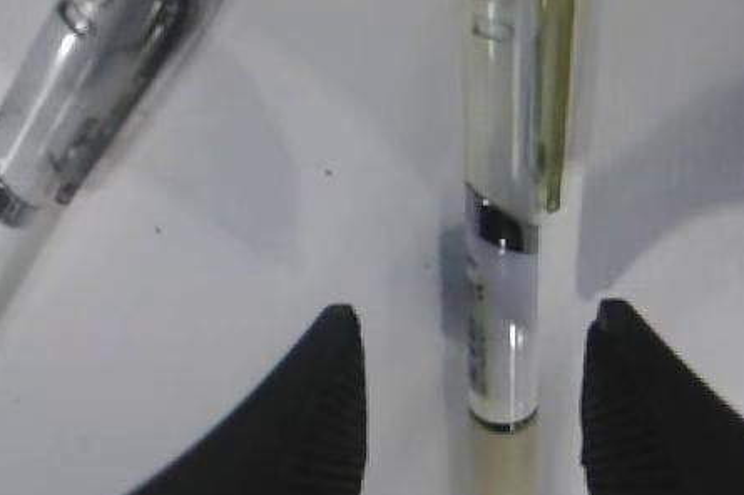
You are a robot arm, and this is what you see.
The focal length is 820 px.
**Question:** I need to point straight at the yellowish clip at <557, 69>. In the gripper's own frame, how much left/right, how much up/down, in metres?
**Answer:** 0.013 m to the right; 0.036 m up

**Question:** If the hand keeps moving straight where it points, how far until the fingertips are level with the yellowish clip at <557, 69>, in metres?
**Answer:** 0.012 m

